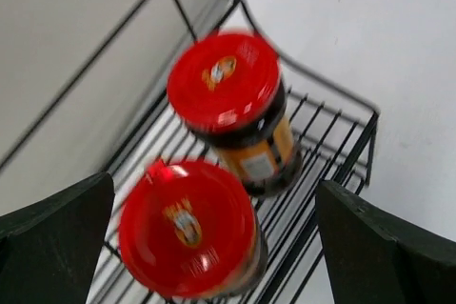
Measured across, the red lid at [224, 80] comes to 6.4 centimeters.
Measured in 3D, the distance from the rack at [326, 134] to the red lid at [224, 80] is 28.6 centimeters.
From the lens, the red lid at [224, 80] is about 20.8 centimeters away.
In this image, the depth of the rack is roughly 46.5 centimeters.
